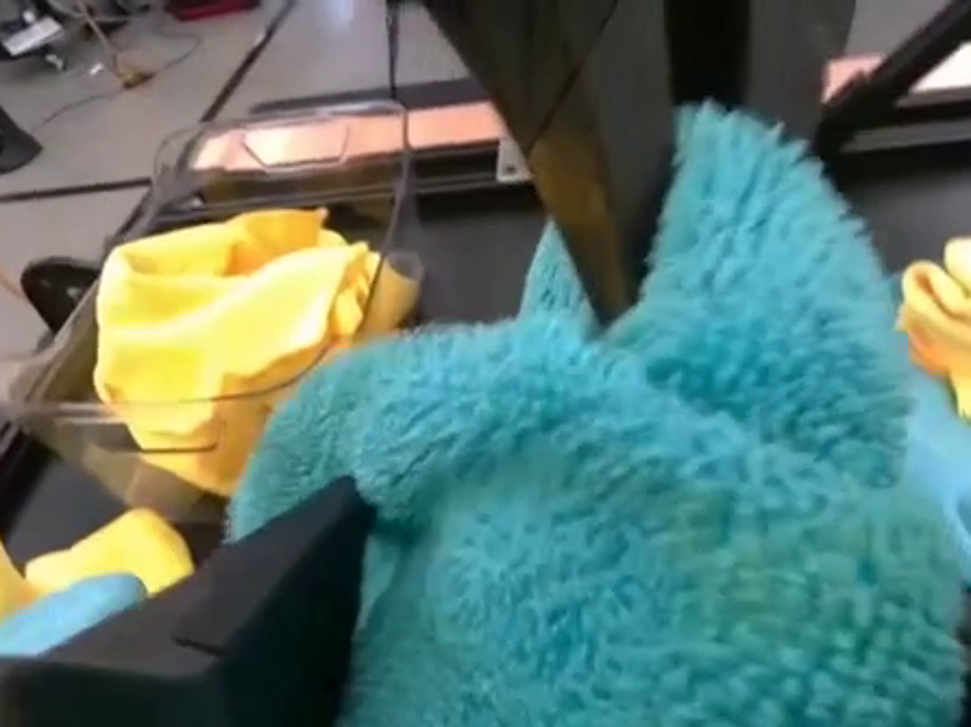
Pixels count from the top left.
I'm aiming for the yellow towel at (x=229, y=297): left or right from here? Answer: Left.
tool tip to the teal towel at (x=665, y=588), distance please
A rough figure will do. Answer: Around 4cm.
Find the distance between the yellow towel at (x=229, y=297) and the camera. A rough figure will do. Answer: Around 32cm.
